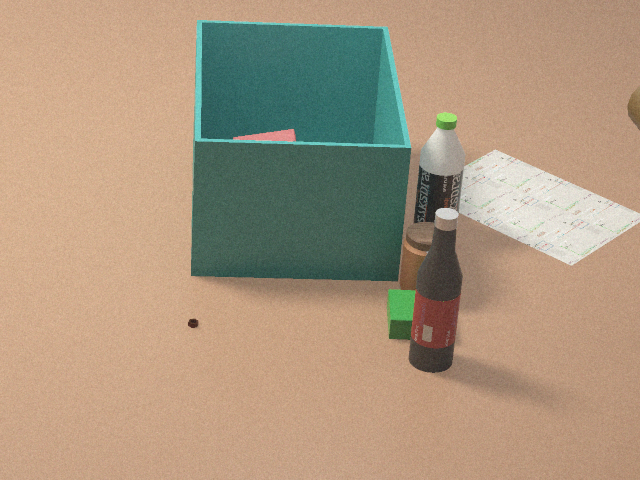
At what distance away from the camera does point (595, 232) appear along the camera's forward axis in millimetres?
2826

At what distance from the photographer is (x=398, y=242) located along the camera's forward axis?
2.636 metres

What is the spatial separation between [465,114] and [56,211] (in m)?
0.759

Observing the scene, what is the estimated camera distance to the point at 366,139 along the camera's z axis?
117.79 inches

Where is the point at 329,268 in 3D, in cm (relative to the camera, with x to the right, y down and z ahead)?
(1.4, 4.1, 265.3)

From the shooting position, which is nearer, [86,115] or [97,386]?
[97,386]

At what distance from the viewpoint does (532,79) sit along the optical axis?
3.274m

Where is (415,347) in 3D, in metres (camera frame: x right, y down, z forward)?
(0.128, 0.144, 2.472)

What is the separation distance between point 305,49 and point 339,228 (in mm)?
404

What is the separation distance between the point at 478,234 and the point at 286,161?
0.388m

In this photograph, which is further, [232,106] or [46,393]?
[232,106]

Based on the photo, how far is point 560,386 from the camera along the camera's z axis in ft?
8.105

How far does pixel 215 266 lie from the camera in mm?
2642

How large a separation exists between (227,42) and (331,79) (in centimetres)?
17.7

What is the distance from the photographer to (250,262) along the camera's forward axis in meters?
2.641

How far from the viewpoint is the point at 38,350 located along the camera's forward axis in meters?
2.466

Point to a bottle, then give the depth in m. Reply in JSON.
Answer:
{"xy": [440, 171], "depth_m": 2.705}

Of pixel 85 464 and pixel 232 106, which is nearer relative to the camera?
pixel 85 464
